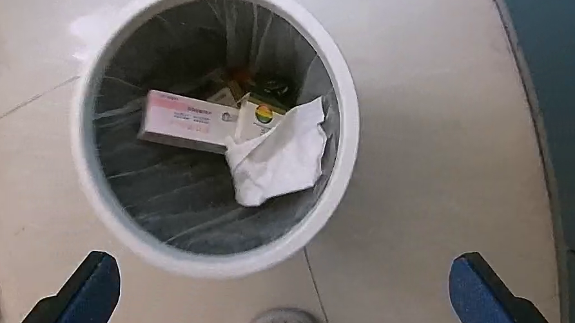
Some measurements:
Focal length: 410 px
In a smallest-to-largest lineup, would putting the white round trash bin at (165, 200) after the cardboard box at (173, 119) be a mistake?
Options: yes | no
no
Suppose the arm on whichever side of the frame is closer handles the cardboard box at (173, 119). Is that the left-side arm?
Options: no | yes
yes
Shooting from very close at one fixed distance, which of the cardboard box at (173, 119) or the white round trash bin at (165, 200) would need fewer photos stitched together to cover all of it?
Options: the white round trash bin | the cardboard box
the cardboard box
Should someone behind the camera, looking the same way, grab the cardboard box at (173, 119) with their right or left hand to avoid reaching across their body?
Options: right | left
left
